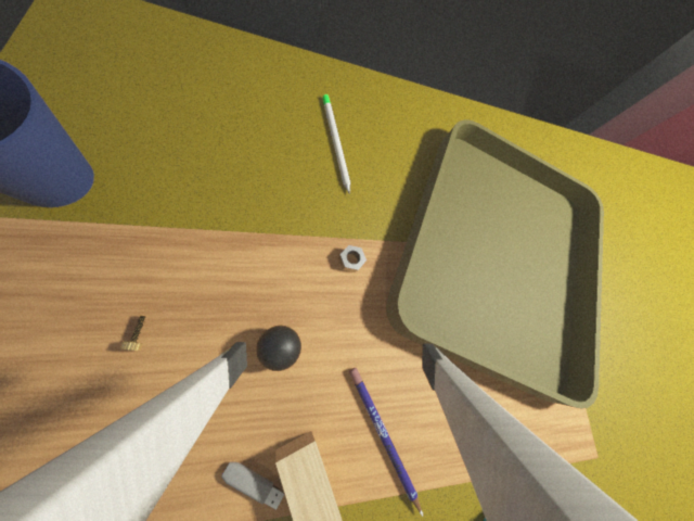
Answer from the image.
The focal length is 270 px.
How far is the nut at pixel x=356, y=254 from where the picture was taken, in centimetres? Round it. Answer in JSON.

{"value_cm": 30}

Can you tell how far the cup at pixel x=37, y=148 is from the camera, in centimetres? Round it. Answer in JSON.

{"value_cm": 20}

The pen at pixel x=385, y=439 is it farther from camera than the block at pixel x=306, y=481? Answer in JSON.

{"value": true}

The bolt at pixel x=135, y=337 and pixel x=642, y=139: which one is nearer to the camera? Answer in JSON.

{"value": "bolt at pixel x=135, y=337"}

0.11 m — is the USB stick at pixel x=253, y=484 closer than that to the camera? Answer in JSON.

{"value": false}

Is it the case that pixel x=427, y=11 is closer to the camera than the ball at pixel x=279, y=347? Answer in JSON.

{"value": false}

